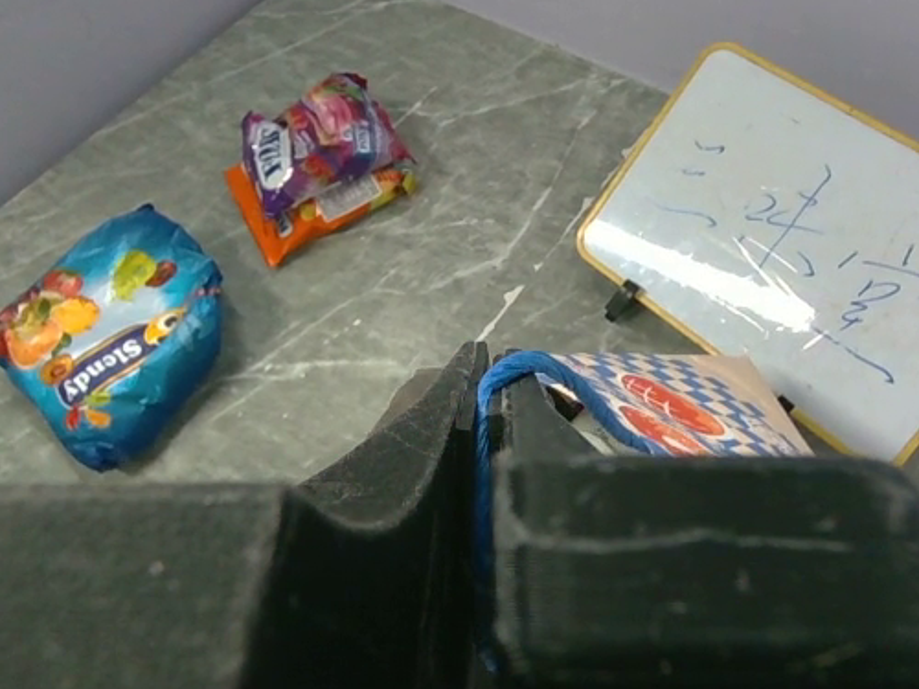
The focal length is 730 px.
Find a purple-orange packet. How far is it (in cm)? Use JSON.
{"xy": [329, 138], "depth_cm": 64.6}
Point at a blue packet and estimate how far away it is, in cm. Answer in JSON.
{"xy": [109, 342], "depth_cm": 56.5}
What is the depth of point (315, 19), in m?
0.851
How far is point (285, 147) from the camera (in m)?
0.656
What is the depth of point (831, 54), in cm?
61.1
